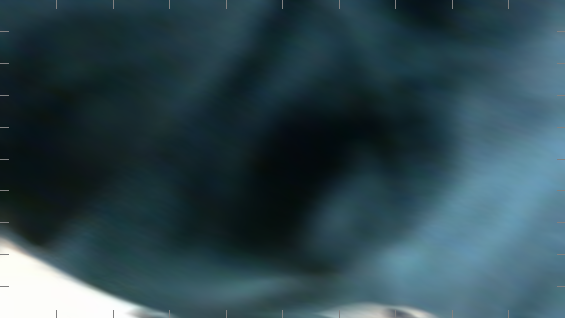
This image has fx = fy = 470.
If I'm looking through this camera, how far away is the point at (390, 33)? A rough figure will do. It's about 12 centimeters away.
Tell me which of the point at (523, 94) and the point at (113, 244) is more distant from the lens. It would be the point at (523, 94).
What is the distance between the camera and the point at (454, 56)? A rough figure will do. 12 centimeters.
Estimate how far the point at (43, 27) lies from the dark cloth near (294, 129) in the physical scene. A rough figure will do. Approximately 6 centimeters.
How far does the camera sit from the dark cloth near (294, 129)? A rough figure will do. Estimated at 12 centimeters.
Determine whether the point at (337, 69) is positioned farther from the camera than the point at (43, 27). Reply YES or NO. YES
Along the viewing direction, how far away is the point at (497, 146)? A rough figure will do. 14 centimeters or so.
